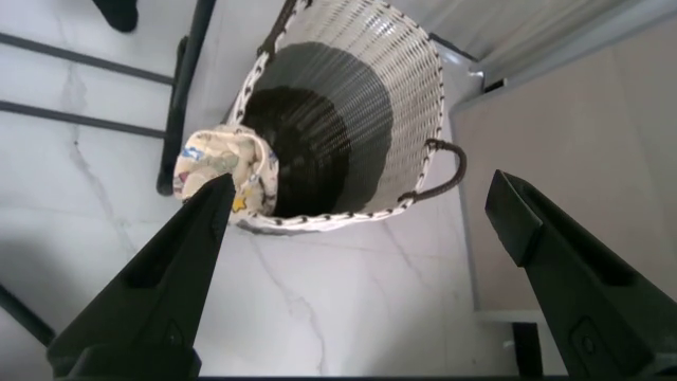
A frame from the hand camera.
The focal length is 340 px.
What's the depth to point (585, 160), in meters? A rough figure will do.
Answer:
0.98 meters
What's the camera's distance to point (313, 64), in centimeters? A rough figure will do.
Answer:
74 centimeters
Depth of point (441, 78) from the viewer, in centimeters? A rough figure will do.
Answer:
66 centimeters
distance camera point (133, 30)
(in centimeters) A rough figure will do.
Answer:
80 centimeters
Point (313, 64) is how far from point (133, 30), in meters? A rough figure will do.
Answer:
0.45 meters
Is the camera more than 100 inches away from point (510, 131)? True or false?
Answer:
False
